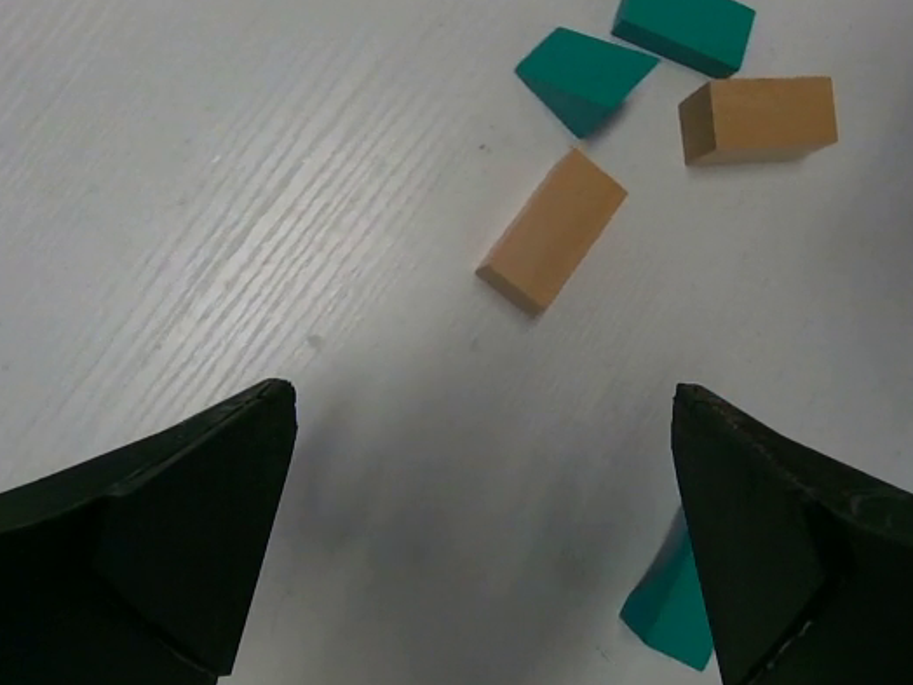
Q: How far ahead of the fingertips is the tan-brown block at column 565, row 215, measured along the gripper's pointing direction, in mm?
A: About 88 millimetres
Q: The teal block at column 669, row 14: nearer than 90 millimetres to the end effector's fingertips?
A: Nope
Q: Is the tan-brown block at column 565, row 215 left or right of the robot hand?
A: Right
